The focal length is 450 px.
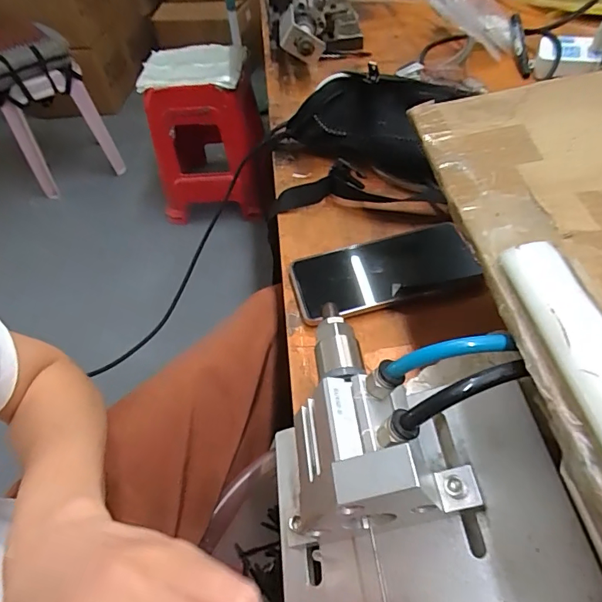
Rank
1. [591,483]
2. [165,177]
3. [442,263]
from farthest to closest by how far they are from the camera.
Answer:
[165,177] → [442,263] → [591,483]

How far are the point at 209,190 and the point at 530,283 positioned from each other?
5.126ft

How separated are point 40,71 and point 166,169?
635mm

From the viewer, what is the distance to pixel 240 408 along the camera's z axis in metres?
0.454

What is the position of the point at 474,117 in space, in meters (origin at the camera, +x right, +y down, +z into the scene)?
(0.125, -0.133, 0.325)

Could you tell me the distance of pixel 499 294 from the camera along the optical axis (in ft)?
0.713

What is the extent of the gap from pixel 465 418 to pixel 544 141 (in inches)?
7.24

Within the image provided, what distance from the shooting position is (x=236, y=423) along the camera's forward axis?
0.448m

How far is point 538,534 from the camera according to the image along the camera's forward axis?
218mm

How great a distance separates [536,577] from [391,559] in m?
0.069

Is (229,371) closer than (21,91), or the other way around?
(229,371)

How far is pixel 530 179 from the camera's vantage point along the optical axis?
0.270 meters

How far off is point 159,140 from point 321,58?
93.1 centimetres

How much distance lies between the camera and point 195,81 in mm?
1458

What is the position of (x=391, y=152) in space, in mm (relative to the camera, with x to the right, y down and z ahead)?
(97, -159, 485)

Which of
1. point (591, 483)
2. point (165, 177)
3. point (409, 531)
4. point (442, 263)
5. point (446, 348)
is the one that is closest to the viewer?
point (591, 483)

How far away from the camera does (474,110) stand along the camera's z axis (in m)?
0.329

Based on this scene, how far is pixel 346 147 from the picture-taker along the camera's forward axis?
51.6cm

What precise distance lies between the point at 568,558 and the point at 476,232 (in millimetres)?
162

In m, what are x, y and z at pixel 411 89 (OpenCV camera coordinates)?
(0.115, -0.221, 0.471)

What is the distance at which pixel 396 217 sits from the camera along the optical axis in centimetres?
47.2

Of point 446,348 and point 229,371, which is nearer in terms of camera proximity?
point 446,348
